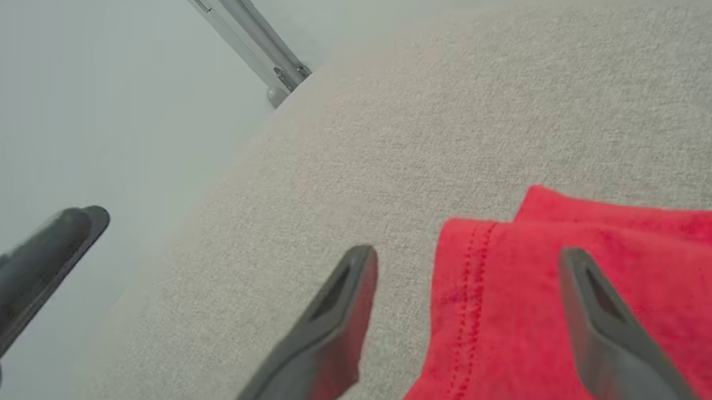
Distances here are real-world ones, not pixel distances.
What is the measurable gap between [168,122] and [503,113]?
2.005ft

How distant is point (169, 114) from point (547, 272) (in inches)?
28.26

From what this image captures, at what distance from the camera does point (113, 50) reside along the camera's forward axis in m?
0.708

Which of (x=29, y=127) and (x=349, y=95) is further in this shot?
(x=29, y=127)

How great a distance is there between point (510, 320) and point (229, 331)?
0.217 m

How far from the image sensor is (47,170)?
0.691 m

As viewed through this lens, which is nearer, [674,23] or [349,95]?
[674,23]

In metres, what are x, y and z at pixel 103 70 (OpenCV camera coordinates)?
(-0.337, -0.174, 0.705)

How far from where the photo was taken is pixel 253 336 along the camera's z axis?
0.933ft

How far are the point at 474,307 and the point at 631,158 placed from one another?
4.06 inches

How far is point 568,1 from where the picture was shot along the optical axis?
12.11 inches

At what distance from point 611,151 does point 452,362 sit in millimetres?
121

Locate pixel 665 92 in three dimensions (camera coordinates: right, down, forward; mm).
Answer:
(140, -50, 191)

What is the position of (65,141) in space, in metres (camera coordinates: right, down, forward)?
(-0.381, -0.076, 0.695)

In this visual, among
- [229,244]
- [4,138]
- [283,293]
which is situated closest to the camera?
[283,293]

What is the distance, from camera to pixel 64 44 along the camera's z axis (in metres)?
0.680

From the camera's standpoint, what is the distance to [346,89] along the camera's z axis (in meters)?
0.449

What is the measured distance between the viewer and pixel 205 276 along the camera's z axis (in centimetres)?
37.3

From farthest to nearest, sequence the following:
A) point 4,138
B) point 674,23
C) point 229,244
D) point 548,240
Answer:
point 4,138 > point 229,244 > point 674,23 > point 548,240

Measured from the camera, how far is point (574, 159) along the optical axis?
20.0cm

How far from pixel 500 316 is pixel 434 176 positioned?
5.39 inches

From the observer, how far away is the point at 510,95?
0.267 meters
